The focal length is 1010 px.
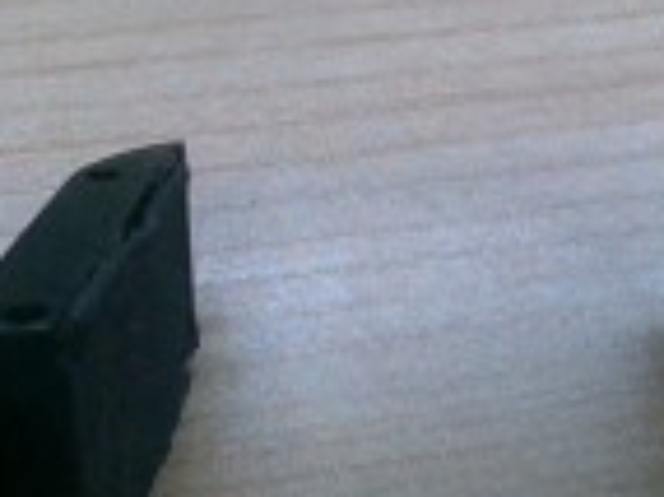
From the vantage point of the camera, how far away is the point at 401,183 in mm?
120

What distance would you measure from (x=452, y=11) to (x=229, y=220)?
4.2cm

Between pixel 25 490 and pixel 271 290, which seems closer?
pixel 25 490

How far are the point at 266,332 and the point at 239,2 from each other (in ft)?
0.152

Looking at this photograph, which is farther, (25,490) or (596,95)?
(596,95)

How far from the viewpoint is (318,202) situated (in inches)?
4.69

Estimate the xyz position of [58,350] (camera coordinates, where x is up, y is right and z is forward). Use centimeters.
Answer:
(-0.6, -1.7, 6.5)

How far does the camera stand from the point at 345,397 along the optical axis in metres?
0.109

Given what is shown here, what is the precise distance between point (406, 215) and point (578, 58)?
33mm

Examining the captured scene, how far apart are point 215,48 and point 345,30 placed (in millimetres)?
17

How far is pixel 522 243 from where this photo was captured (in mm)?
117

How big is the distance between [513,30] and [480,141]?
0.018m

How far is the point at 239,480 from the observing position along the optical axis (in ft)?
0.345

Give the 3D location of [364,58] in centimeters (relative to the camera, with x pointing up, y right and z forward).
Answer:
(2.5, 0.4, 12.8)

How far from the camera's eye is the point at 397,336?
0.112 meters

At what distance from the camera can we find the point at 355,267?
11.6cm

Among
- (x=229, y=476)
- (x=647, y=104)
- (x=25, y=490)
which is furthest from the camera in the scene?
(x=647, y=104)

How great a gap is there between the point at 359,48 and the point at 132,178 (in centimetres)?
5.2

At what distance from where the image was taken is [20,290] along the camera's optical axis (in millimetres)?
69

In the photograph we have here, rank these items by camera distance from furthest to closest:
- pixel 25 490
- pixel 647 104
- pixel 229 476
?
pixel 647 104
pixel 229 476
pixel 25 490

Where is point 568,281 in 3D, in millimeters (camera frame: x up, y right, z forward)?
(-4, 27, 115)

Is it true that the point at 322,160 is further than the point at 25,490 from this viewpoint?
Yes

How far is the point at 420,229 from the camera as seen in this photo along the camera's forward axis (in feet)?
0.387
